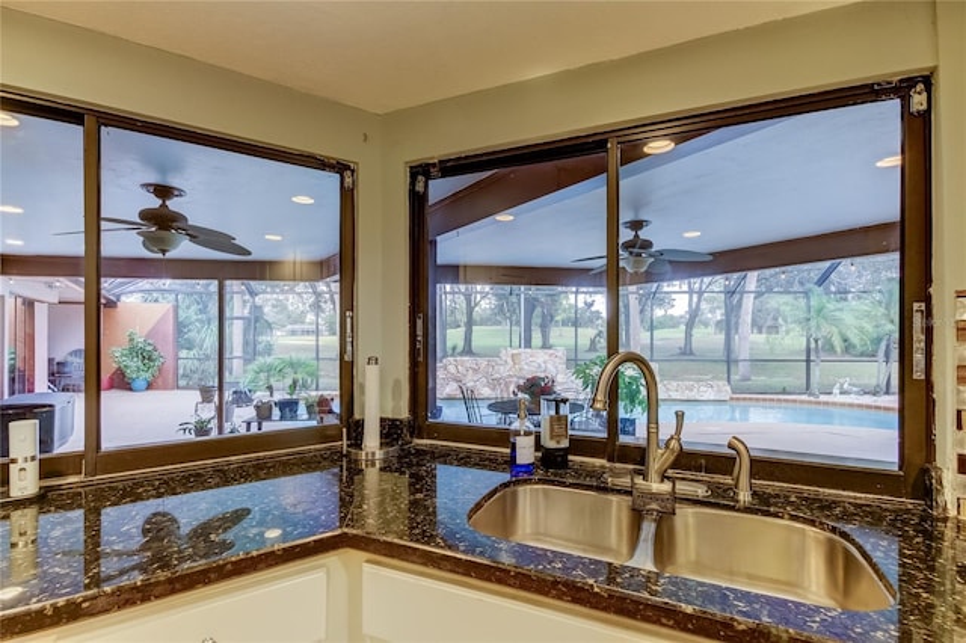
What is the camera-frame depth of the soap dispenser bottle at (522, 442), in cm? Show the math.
Edge pixels: (522, 396), (522, 477)
Actual size across the line of sight: about 24.5 cm
Size in the image = 477 - 396 = 81 px
Focal length: about 550 px
Depth = focal length * actual size / size in the image = 550 * 24.5 / 81 = 166.4 cm
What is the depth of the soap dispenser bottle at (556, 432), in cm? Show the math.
Edge pixels: (554, 395), (554, 470)
Actual size across the line of sight: about 23.7 cm
Size in the image = 470 - 395 = 75 px
Depth = focal length * actual size / size in the image = 550 * 23.7 / 75 = 173.8 cm
